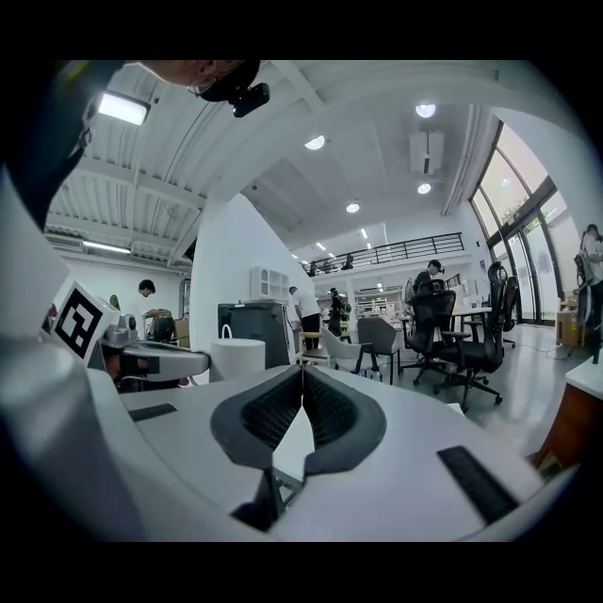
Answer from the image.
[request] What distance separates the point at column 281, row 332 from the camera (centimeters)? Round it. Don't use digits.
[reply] One hundred fifty-one centimetres.
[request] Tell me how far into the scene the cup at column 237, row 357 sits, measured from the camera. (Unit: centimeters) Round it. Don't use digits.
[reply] Fifteen centimetres.
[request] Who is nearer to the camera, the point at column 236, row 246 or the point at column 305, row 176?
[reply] The point at column 236, row 246.
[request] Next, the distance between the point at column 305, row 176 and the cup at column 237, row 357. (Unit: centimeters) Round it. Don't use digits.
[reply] Six hundred forty-one centimetres.
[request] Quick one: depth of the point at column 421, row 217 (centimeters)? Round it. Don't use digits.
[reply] Four hundred thirty-five centimetres.
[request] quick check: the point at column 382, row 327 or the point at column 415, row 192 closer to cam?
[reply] The point at column 382, row 327.
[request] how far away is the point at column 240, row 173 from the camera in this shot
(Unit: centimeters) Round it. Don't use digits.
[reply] One hundred twenty-one centimetres.
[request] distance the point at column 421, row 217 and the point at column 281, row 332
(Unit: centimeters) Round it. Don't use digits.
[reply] Six hundred eighty-seven centimetres.
